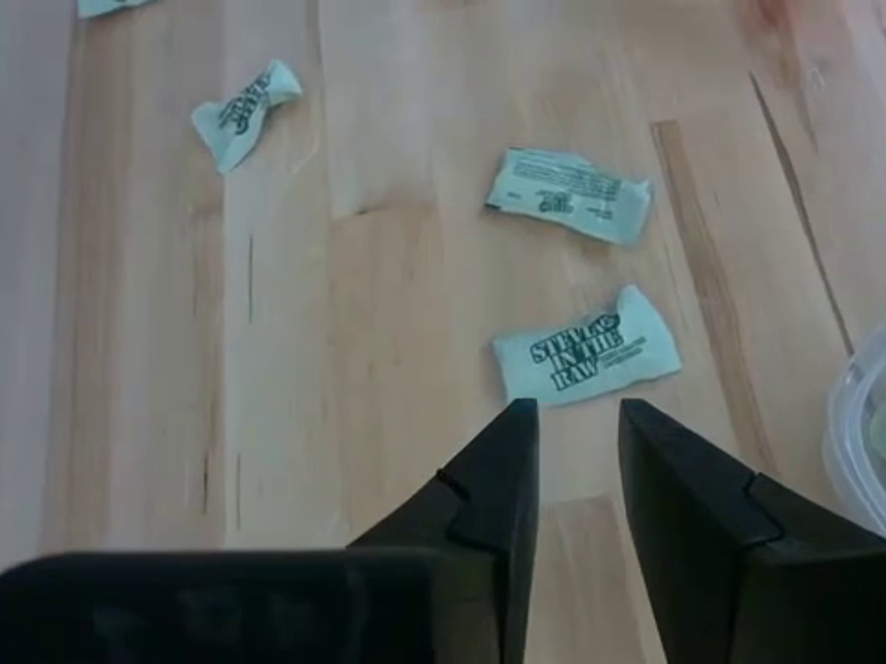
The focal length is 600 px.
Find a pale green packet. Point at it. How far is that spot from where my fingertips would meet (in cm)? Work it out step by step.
Where the fingertips would meet: pixel (591, 431), depth ≈ 10.9 cm
Pale green packet: pixel (550, 187), depth ≈ 22.8 cm
Ahead = object depth − fingertip depth = 22.8 − 10.9 = 11.9 cm
Right of the fingertips ≈ -0.4 cm
Down from the fingertips ≈ -7.2 cm
Straight-line distance = √(ahead² + right² + down²) = √(11.9² + (-0.4)² + (-7.2)²) = 13.9 cm
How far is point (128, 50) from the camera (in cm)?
28.2
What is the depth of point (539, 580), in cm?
19.0
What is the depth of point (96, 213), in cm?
25.5
